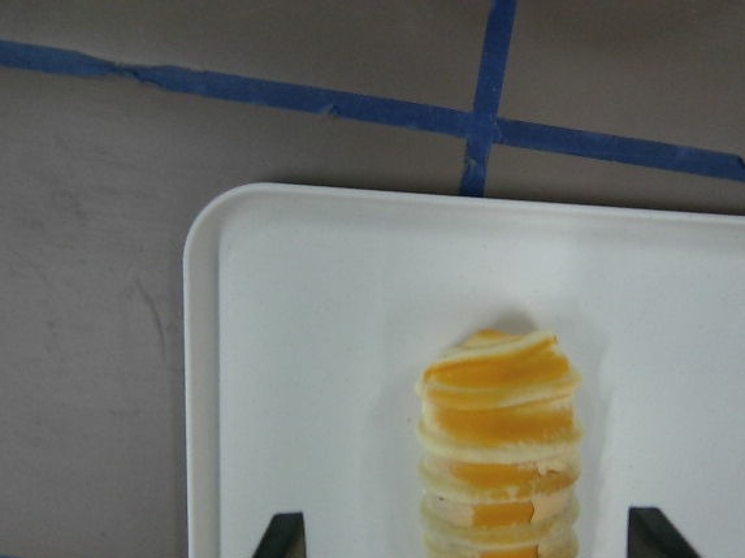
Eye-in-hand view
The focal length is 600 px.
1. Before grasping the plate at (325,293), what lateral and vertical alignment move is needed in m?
0.05 metres to the left, 0.05 metres up
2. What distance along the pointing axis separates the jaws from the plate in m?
about 0.10 metres
